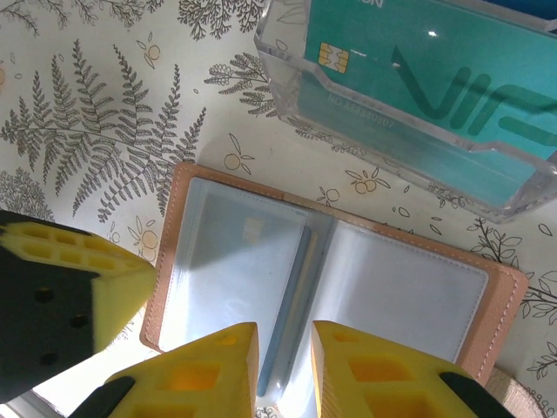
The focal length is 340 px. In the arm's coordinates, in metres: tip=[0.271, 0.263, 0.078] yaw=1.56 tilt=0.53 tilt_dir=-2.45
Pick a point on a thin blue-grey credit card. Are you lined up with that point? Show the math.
Thin blue-grey credit card: at (291, 296)
Spot straight below the gripper: (329, 286)
Offset right in the image ≈ -0.018 m
Offset up in the image ≈ -0.006 m
Image right, in the arm's axes = (cos(yaw), sin(yaw)) = (cos(1.56), sin(1.56)) = (0.011, 1.000)
Image up, in the arm's axes = (-sin(yaw), cos(yaw)) = (-1.000, 0.011)
Move = offset right × image right + offset up × image up = -0.018 × (0.011, 1.000) + (-0.006) × (-1.000, 0.011) = (0.006, -0.018) m
Target = tip + move = (0.271, 0.263) + (0.006, -0.018) = (0.277, 0.245) m
Length of the move = √(0.006² + (-0.018)²) = 0.019 m
Lined up (within 0.02 m)? 0.019 < 0.02, so yes
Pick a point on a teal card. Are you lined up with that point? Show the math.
Teal card: at (435, 87)
Spot straight below the gripper: (329, 286)
Offset right in the image ≈ 0.039 m
Offset up in the image ≈ 0.072 m
Image right, in the arm's axes = (cos(yaw), sin(yaw)) = (cos(1.56), sin(1.56)) = (0.011, 1.000)
Image up, in the arm's axes = (-sin(yaw), cos(yaw)) = (-1.000, 0.011)
Move = offset right × image right + offset up × image up = 0.039 × (0.011, 1.000) + 0.072 × (-1.000, 0.011) = (-0.072, 0.040) m
Target = tip + move = (0.271, 0.263) + (-0.072, 0.040) = (0.199, 0.303) m
Length of the move = √((-0.072)² + 0.040²) = 0.082 m
Lined up (within 0.02 m)? 0.082 ≥ 0.02, so no
